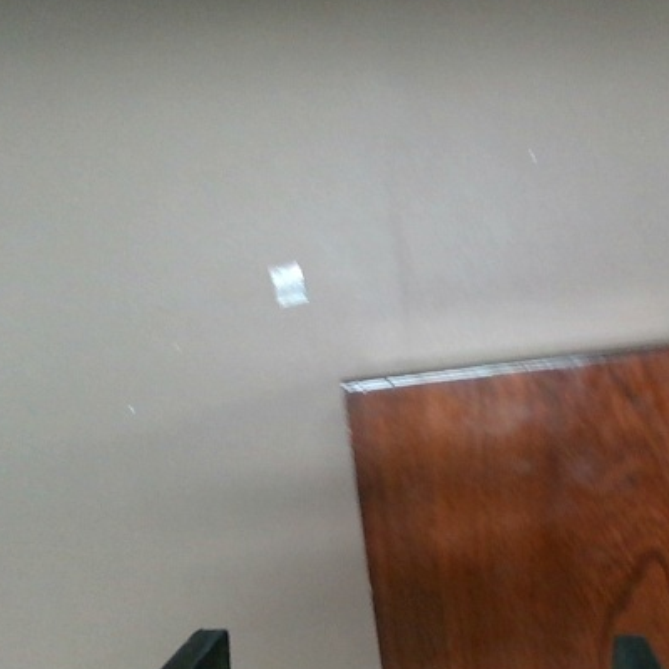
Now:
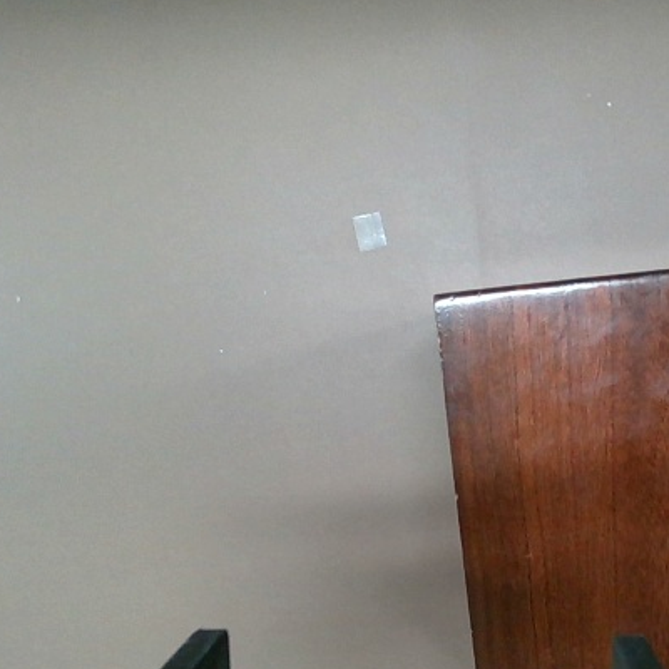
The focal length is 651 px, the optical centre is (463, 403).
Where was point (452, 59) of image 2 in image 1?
[372, 108]
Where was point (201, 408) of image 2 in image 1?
[111, 471]
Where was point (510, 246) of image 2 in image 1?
[435, 300]
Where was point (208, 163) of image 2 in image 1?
[113, 212]
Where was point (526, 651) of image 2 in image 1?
out of view
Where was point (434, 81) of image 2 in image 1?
[353, 130]
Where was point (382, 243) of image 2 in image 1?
[302, 297]
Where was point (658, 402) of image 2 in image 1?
[575, 487]
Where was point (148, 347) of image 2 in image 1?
[50, 406]
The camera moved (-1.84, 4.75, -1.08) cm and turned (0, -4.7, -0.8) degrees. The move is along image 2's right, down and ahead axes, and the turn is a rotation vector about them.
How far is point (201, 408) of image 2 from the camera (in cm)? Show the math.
Match in image 1: (111, 471)
Lens distortion: small
With the camera's turn undone = (111, 471) rotated by (0, 4.7, 0.8) degrees = (176, 464)
Shift in y = 464 - 408 = 56 px
Pixels from centre = 464 - 403 = 61 px
Depth = (focal length * move down - pixels from centre * move ahead) / shift = (651 * 4.75 - 61 * (-1.08)) / 56 = (3092.25 - (-65.88)) / 56 = 3158.13 / 56 = 56.4 cm
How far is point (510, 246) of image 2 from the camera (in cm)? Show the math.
Match in image 1: (435, 300)
Lens distortion: small
With the camera's turn undone = (435, 300) rotated by (0, 4.7, 0.8) degrees = (490, 300)
Shift in y = 300 - 246 = 54 px
Pixels from centre = 300 - 403 = -103 px
Depth = (focal length * move down - pixels from centre * move ahead) / shift = (651 * 4.75 - (-103) * (-1.08)) / 54 = (3092.25 - 111.24) / 54 = 2981.01 / 54 = 55.2 cm
